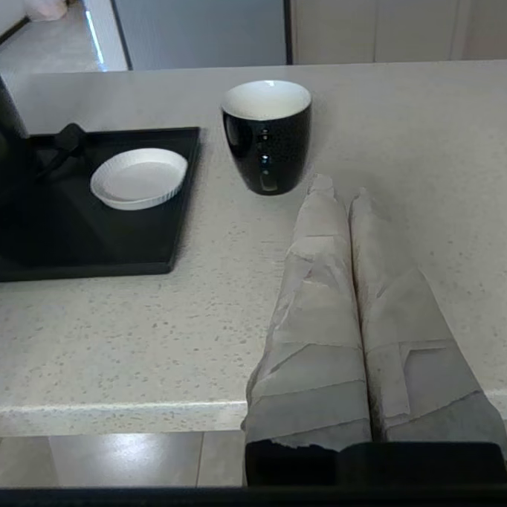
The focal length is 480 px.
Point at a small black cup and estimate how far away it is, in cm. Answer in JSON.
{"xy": [265, 106], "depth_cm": 50.4}
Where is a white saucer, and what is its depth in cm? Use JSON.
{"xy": [136, 181], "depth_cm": 51.2}
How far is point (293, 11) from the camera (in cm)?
170.4
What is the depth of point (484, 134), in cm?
58.5
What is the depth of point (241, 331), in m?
0.376
